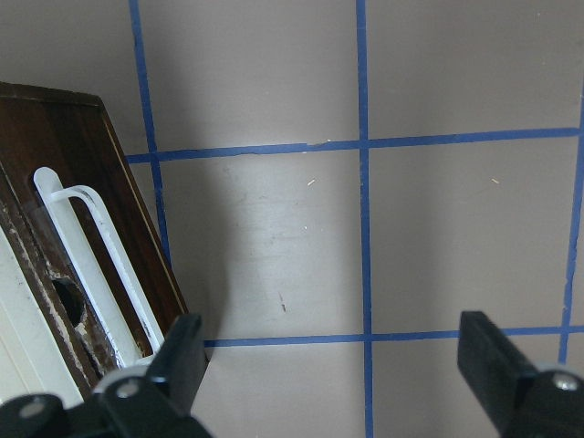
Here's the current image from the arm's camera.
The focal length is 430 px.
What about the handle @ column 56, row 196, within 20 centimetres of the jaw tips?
no
